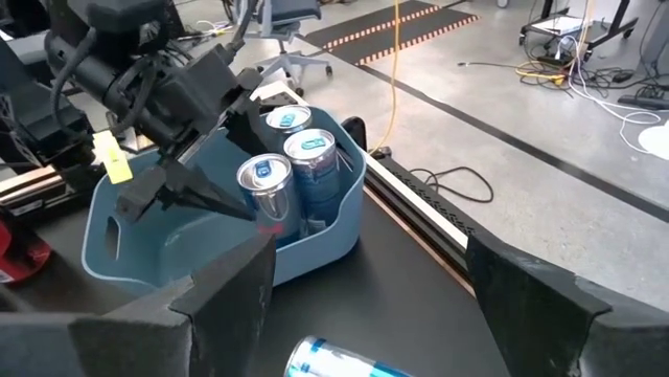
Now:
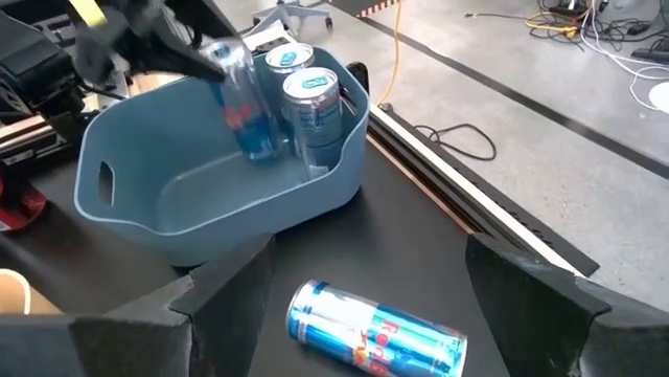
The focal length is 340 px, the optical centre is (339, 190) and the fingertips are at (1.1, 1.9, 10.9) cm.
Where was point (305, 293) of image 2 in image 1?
[303, 351]
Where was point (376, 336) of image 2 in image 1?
out of view
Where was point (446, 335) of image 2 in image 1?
out of view
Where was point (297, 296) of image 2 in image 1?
[295, 354]
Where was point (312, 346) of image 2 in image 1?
out of view
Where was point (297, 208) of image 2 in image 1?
[298, 261]
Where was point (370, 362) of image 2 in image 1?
out of view
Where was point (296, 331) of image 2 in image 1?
out of view
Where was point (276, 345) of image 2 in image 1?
out of view
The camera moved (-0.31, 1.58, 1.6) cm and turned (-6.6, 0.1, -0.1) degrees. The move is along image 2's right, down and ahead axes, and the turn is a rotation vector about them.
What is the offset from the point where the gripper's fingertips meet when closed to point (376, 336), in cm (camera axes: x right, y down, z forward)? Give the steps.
Match in image 1: out of view, so can't triangulate
Depth by eye ≈ 25.1 cm
Right of the camera = (x - centre x) * depth / focal length = (376 - 339) * 25.1 / 340 = 2.7 cm
Down from the camera = (y - centre y) * depth / focal length = (336 - 190) * 25.1 / 340 = 10.8 cm
From the fingertips = (right, down, depth) - fingertips = (2.7, 10.8, 25.1) - (1.1, 1.9, 10.9) = (1.6, 8.9, 14.2) cm
Is that point where the fingertips would close? no
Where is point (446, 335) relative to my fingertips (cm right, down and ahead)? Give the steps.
Match in image 1: out of view, so can't triangulate
Depth by eye ≈ 24.3 cm
Right of the camera ≈ 7.8 cm
Down from the camera ≈ 10.4 cm
From the fingertips = (right, down, depth) - fingertips = (7.8, 10.4, 24.3) - (1.1, 1.9, 10.9) = (6.7, 8.5, 13.4) cm
Is that point where the fingertips would close? no
